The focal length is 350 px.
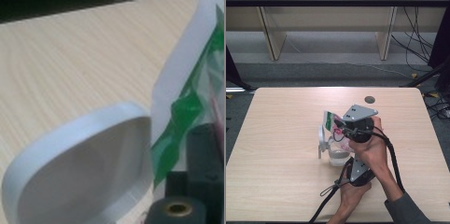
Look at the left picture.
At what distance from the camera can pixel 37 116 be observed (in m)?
0.39

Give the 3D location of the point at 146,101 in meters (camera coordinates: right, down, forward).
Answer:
(0.042, -0.012, 0.413)

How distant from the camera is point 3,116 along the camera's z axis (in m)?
0.38

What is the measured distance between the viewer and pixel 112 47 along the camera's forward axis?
481 mm

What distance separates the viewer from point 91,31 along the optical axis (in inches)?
19.75

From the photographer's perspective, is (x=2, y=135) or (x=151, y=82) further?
(x=151, y=82)

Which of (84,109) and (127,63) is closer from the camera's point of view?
(84,109)

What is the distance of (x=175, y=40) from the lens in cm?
50.6

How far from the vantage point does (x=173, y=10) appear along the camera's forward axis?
0.56 m

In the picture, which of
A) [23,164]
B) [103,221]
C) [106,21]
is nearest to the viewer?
[23,164]

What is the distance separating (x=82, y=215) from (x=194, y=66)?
10.3 centimetres

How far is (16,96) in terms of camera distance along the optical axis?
403 millimetres

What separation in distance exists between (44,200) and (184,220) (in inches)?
3.65

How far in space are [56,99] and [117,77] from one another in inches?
3.18

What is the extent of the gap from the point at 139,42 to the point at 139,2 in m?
0.11

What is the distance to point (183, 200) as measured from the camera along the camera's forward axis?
71 millimetres

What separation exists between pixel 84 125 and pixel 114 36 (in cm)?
37.9

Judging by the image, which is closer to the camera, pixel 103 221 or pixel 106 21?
pixel 103 221

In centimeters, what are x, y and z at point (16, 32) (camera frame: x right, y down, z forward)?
(-11.7, -10.1, 48.4)

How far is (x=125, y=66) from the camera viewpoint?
455 mm

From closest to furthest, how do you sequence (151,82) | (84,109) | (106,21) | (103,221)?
(103,221)
(84,109)
(151,82)
(106,21)

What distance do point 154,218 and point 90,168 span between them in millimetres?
91

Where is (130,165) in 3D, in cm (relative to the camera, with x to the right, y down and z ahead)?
(1.0, 2.7, 17.9)
